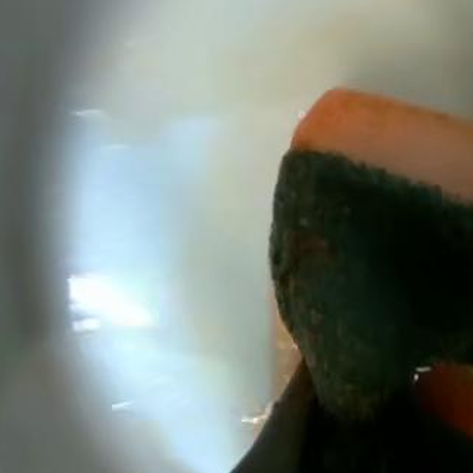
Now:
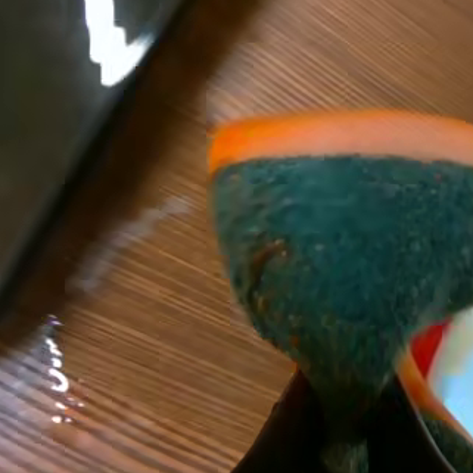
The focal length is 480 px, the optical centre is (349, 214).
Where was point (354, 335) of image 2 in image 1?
moved
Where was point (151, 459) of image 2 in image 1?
out of view
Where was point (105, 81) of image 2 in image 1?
out of view
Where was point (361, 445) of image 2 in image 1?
on the gripper
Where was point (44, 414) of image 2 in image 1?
out of view
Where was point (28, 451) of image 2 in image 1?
out of view
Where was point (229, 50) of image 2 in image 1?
out of view
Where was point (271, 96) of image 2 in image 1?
out of view
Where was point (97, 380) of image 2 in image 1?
out of view
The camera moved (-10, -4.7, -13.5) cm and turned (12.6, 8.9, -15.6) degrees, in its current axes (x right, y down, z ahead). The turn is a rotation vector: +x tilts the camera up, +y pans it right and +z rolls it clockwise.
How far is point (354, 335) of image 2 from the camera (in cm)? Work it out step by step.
Match in image 1: it moved, so can't triangulate
Depth by eye ≈ 7.6 cm
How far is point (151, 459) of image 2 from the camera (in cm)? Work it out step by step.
Match in image 1: out of view, so can't triangulate
Depth by eye ≈ 20.5 cm
